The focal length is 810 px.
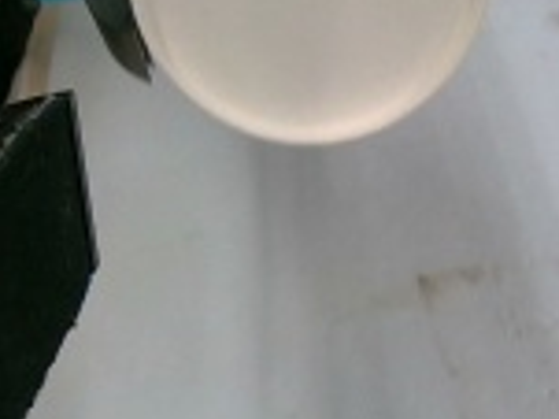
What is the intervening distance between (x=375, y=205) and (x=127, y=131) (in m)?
0.11

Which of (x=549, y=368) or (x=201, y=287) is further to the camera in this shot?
(x=201, y=287)

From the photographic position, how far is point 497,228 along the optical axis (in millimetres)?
294

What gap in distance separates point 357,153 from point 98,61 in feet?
0.44

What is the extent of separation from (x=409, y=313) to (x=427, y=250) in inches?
1.13

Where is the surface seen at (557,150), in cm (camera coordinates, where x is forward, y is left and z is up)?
(31.8, -11.3, 2.4)

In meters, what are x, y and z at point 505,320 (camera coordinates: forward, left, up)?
(0.268, -0.076, -0.037)

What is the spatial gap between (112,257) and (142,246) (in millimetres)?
11

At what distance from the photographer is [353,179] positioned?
1.035 ft

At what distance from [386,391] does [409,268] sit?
4.9cm

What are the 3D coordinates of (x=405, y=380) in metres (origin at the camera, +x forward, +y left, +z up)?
(0.256, -0.040, -0.054)

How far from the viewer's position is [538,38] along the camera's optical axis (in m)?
0.37

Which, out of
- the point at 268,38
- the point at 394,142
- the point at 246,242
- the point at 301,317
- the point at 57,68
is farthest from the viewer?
the point at 57,68

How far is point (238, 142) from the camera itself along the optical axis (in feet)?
1.10

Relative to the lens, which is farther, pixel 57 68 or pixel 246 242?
pixel 57 68

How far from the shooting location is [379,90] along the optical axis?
0.13m

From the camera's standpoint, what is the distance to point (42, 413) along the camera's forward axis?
0.848 feet

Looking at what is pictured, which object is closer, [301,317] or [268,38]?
[268,38]

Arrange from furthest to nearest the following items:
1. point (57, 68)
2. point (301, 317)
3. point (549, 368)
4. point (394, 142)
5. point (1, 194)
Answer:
point (57, 68) → point (394, 142) → point (301, 317) → point (549, 368) → point (1, 194)

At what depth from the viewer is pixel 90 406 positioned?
0.26m

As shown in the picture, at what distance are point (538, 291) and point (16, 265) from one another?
22.2cm

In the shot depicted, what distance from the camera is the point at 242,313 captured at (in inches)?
10.93

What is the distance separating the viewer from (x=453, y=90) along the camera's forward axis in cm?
34.6
